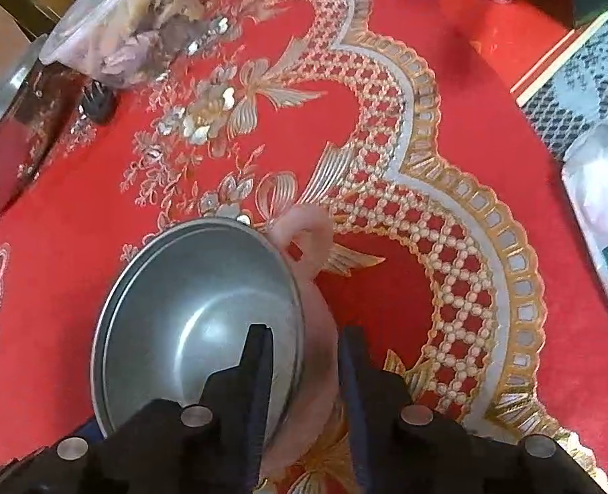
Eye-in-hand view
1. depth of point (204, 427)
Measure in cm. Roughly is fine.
About 8 centimeters.
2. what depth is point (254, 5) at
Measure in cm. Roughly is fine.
About 31 centimeters.
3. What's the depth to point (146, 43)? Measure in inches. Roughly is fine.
About 12 inches.
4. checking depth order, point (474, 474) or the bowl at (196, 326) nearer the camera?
Point (474, 474).
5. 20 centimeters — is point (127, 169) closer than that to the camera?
Nope.
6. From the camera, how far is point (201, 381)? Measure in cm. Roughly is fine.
About 18 centimeters.
